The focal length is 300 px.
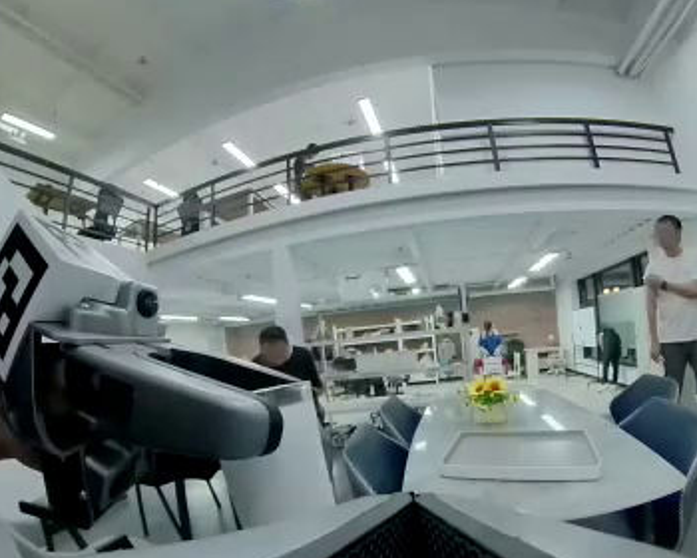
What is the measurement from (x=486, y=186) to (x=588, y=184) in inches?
47.03

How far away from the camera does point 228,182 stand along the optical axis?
4.533 meters

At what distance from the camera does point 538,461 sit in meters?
0.537

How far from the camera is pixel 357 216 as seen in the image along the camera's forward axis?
11.647 ft

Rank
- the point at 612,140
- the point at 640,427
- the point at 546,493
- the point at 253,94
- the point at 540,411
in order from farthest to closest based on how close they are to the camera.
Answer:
the point at 253,94, the point at 612,140, the point at 540,411, the point at 640,427, the point at 546,493

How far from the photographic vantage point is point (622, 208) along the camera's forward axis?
2.633 metres

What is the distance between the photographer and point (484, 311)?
6729mm

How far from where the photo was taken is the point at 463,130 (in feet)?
11.828

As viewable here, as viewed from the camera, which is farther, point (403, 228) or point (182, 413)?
point (403, 228)

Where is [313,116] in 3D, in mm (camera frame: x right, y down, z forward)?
(-618, -2617, 4835)

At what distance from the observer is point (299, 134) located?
514.8cm

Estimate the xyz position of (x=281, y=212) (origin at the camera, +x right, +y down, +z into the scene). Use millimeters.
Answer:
(-814, -816, 3780)

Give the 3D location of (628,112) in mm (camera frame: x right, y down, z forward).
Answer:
(3655, -2603, 2970)

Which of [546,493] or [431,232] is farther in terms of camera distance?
[431,232]

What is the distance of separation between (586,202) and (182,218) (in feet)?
18.114

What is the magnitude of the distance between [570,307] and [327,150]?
6088mm

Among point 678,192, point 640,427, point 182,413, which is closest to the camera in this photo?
point 182,413

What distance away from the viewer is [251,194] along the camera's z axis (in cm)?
436.1

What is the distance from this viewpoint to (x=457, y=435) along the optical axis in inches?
30.91

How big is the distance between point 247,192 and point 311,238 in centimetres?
144.0

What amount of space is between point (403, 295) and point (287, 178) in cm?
225.2

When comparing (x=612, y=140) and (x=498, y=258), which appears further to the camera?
(x=498, y=258)

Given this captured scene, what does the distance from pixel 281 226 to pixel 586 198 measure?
11.811 feet
